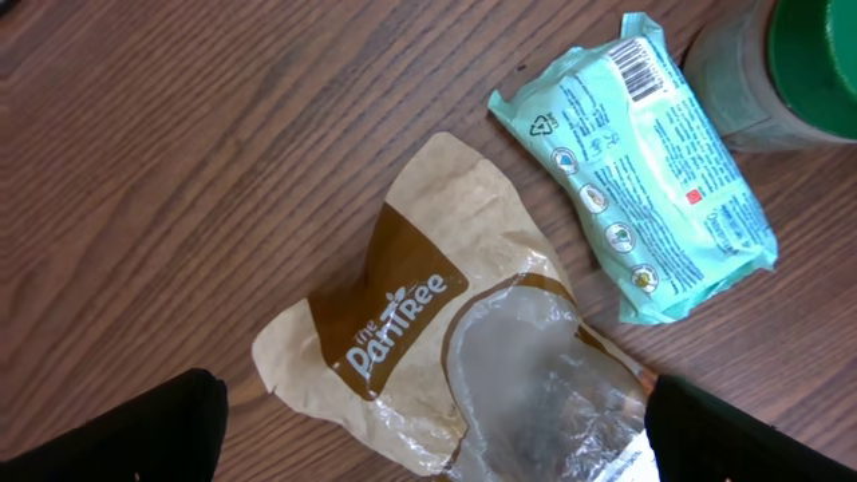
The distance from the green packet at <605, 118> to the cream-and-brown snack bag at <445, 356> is 126 mm.
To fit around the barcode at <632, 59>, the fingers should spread 14 mm.
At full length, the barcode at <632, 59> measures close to 23 mm.
